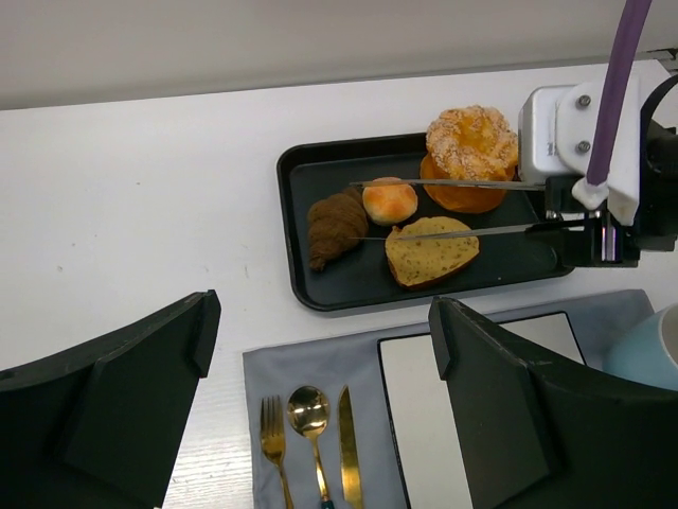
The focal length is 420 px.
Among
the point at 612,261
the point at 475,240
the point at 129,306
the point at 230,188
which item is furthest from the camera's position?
the point at 230,188

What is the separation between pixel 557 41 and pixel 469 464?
0.787 meters

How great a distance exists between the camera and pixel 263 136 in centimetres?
58.5

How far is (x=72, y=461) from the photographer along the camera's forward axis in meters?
0.074

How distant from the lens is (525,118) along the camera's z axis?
191 mm

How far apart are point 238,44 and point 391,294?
414mm

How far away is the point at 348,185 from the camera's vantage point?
549 millimetres

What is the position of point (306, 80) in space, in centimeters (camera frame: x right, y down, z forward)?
(-5.1, -28.5, 66.4)

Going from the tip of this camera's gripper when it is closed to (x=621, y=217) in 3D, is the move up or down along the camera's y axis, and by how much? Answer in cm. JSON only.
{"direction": "up", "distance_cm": 3.7}

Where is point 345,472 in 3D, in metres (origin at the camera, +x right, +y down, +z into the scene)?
(0.006, 0.196, 0.379)

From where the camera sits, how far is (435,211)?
0.533 metres

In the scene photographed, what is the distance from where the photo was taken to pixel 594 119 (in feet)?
0.579

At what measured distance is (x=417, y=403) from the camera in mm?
402

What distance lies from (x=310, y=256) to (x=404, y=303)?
0.387 ft

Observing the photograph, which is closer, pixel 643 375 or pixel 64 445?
pixel 64 445

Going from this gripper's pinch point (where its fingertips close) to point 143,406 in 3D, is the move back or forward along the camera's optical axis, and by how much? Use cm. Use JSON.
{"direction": "back", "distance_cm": 4.9}

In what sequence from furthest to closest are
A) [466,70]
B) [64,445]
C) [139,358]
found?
1. [466,70]
2. [139,358]
3. [64,445]

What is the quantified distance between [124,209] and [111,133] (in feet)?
0.455

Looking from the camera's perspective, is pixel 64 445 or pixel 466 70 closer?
pixel 64 445

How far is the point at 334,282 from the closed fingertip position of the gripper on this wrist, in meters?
0.329

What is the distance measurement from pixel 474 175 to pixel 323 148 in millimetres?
199

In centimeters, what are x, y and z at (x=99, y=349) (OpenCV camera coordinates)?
(-5.3, 2.0, 9.2)

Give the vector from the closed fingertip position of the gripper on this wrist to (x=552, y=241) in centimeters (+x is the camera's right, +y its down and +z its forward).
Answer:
(15.6, -2.9, 14.1)

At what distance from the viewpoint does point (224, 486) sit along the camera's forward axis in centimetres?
37.4

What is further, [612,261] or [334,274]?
[334,274]

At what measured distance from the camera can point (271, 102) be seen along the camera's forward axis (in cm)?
62.0

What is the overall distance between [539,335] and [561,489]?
0.408 m
